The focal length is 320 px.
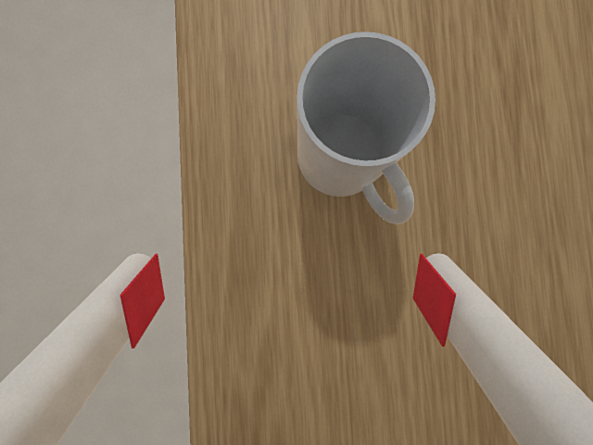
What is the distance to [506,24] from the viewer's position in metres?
0.301

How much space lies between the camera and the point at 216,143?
294mm

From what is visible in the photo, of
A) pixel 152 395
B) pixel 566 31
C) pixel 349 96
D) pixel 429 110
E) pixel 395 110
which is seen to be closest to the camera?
pixel 429 110

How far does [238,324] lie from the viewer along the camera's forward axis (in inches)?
11.15

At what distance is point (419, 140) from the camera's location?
0.178 metres

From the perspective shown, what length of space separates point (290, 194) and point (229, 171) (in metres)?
0.059

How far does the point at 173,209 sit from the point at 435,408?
1.096 meters

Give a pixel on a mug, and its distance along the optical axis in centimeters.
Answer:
(363, 118), 28.4 centimeters

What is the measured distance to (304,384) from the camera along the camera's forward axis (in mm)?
280

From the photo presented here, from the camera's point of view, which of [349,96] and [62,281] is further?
[62,281]

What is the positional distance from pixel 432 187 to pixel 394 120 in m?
0.082

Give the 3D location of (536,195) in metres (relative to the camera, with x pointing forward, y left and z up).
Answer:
(0.290, -0.214, 0.024)

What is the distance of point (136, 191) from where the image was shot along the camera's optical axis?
3.922 ft

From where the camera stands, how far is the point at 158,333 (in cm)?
116.0

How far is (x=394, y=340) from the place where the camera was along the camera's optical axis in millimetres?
282

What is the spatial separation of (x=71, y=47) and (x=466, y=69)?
1474 mm

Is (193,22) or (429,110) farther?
(193,22)

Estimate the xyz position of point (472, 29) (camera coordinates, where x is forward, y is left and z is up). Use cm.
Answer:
(30.1, -16.3, 17.9)
